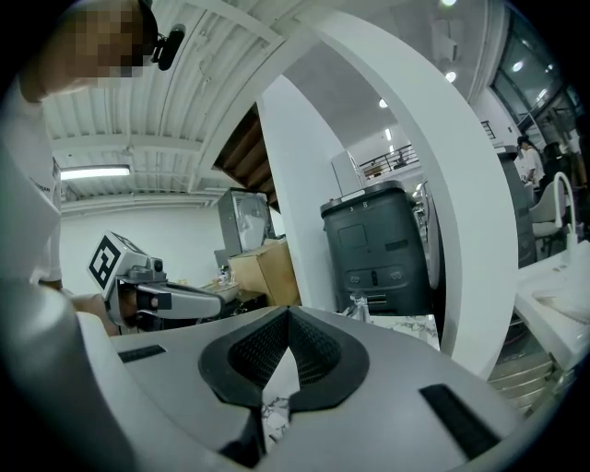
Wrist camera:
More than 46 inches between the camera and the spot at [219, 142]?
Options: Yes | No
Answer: Yes
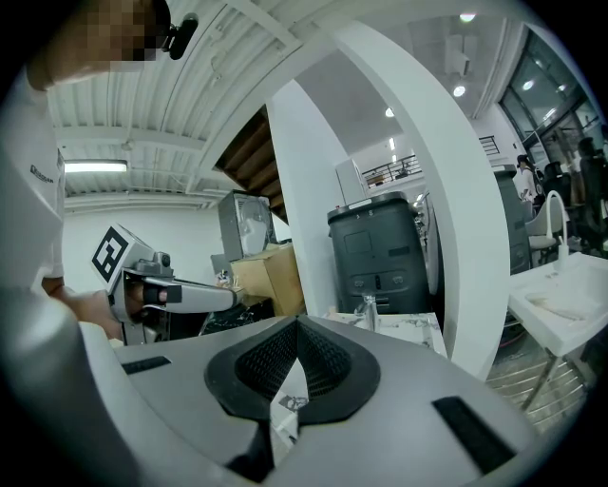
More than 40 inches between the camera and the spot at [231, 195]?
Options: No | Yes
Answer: Yes
